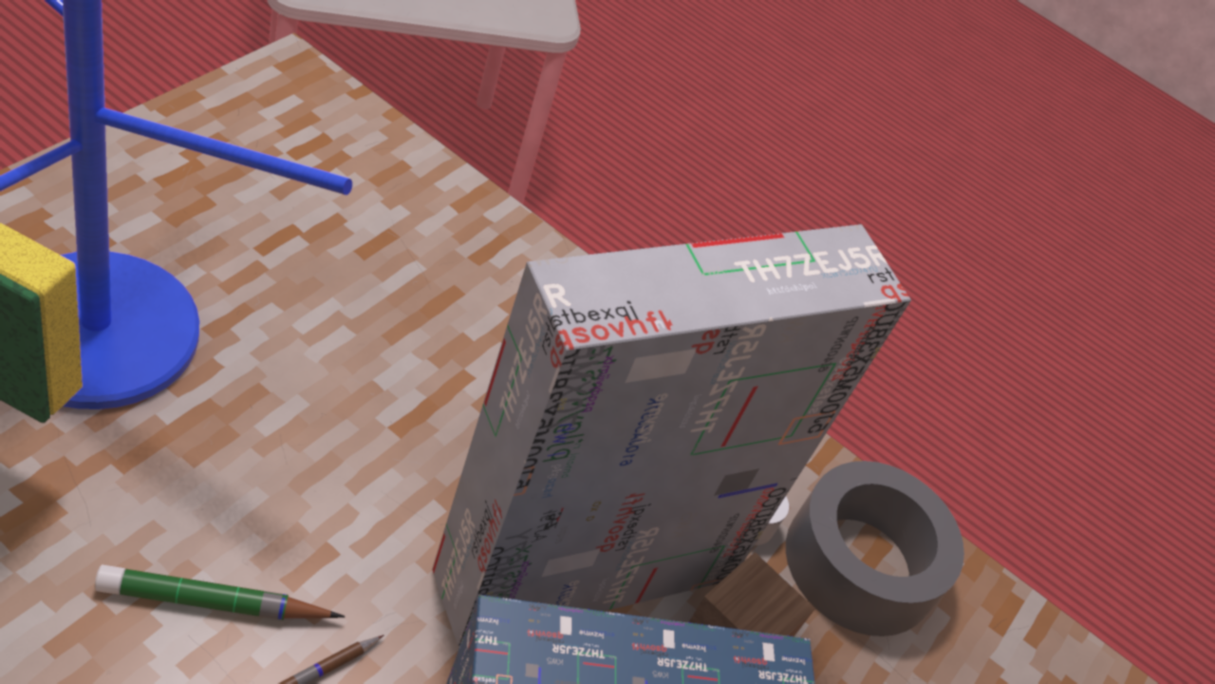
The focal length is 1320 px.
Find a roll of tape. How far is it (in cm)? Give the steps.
Position in the image: (895, 517)
Edges: (808, 497), (939, 600)
Size in pixels = √((939 − 808)² + (600 − 497)²) = 167 px
True size ≈ 11.1 cm
Depth = focal length × true size / size in pixels = 1320 × 11.1 / 167 = 87.7 cm
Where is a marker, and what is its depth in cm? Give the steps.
Position in the image: (206, 595)
Edges: (95, 577), (344, 616)
Size in pixels = √((344 − 95)² + (616 − 577)²) = 252 px
True size ≈ 14.8 cm
Depth = focal length × true size / size in pixels = 1320 × 14.8 / 252 = 77.5 cm
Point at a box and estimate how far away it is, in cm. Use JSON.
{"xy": [657, 414], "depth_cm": 69.7}
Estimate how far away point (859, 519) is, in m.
0.981
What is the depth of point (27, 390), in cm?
74.5
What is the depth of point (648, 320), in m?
0.642
